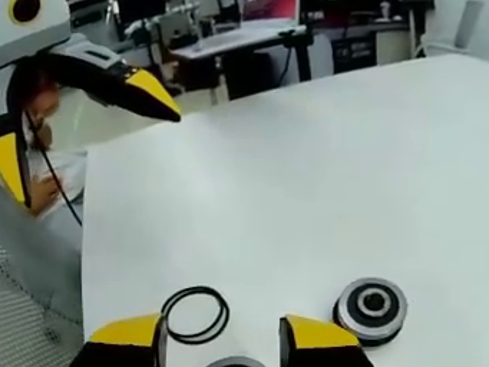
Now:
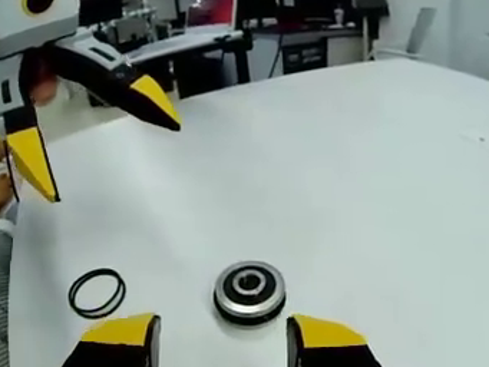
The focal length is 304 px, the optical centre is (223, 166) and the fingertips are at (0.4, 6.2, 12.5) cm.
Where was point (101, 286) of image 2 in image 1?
[201, 307]
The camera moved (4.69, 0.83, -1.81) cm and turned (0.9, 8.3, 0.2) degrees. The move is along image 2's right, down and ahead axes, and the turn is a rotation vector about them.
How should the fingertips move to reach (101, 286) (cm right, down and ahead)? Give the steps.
Same point in image 1: (201, 307)
Lens distortion: too large to triangulate
Depth: about 19.9 cm
Right of the camera: about -9.0 cm
Down from the camera: about 8.8 cm
Offset = (right, down, depth) - fingertips = (-9.0, 8.8, 19.9) - (0.4, 6.2, 12.5) = (-9.4, 2.6, 7.4) cm
Is that point where the fingertips would close? no
